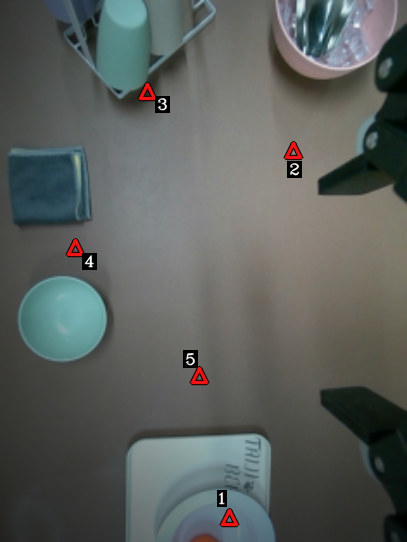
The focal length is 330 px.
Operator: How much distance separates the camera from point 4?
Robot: Somewhere near 22.0 inches.
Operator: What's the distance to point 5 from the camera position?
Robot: About 23.5 inches.
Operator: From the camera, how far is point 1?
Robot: Depth: 24.2 inches.
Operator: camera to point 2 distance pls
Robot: 23.5 inches from the camera.
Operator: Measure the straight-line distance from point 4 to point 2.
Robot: About 16.8 inches apart.
